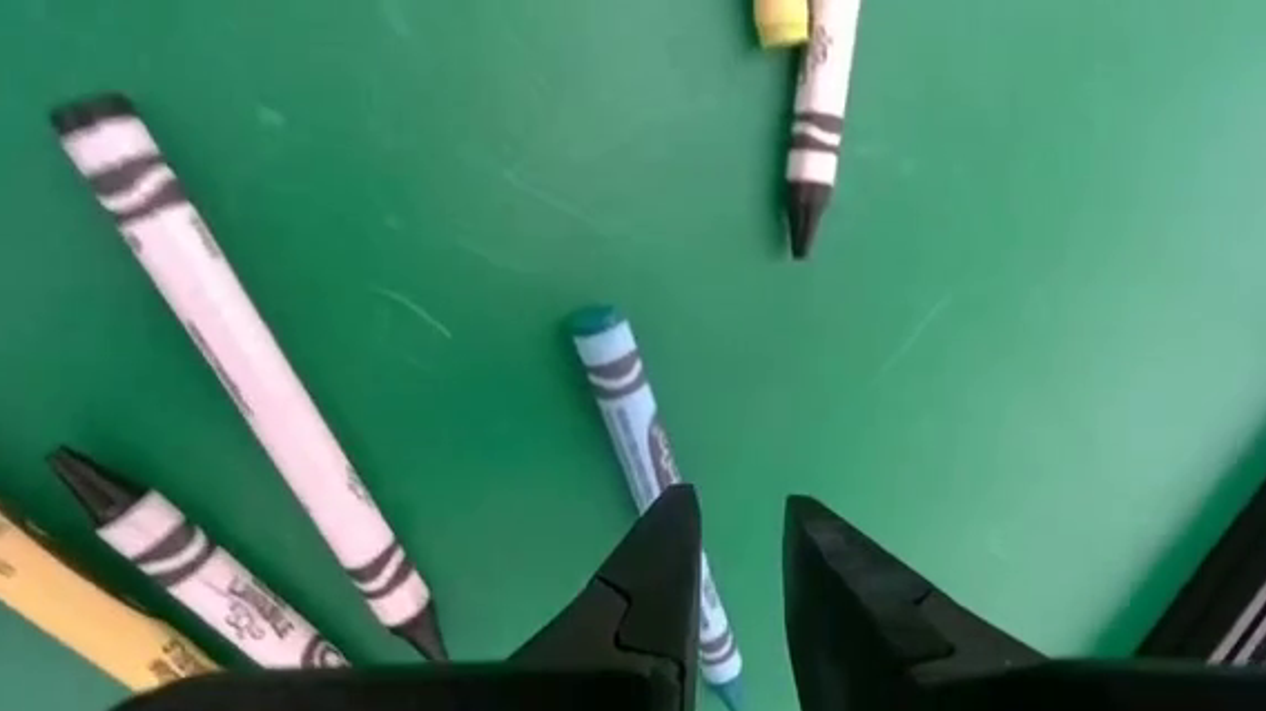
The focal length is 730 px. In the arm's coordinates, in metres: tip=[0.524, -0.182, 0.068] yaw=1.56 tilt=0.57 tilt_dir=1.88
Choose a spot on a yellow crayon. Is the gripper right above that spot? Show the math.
Yellow crayon: at (128, 645)
Going straight down, the gripper lands at: (658, 486)
Error right in the image ~ -0.079 m
Error up in the image ~ -0.011 m
Image right, in the arm's axes = (cos(yaw), sin(yaw)) = (cos(1.56), sin(1.56)) = (0.011, 1.000)
Image up, in the arm's axes = (-sin(yaw), cos(yaw)) = (-1.000, 0.011)
Move = error right * image right + error up * image up = -0.079 * (0.011, 1.000) + (-0.011) * (-1.000, 0.011) = (0.010, -0.079) m
Target = tip + move = (0.524, -0.182) + (0.010, -0.079) = (0.534, -0.261) m
Length of the move = sqrt(0.010**2 + (-0.079)**2) = 0.080 m
Lined up (within 0.02 m)? 0.080 >= 0.02, so no
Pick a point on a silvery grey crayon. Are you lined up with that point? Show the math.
Silvery grey crayon: at (143, 527)
Going straight down, the gripper lands at: (658, 486)
Error right in the image ~ -0.075 m
Error up in the image ~ 0.005 m (measured in the arm's xy plane; from this camera angle, the point appears below the landing spot)
Image right, in the arm's axes = (cos(yaw), sin(yaw)) = (cos(1.56), sin(1.56)) = (0.011, 1.000)
Image up, in the arm's axes = (-sin(yaw), cos(yaw)) = (-1.000, 0.011)
Move = error right * image right + error up * image up = -0.075 * (0.011, 1.000) + 0.005 * (-1.000, 0.011) = (-0.006, -0.075) m
Target = tip + move = (0.524, -0.182) + (-0.006, -0.075) = (0.518, -0.257) m
Length of the move = sqrt((-0.006)**2 + (-0.075)**2) = 0.075 m
Lined up (within 0.02 m)? 0.075 >= 0.02, so no
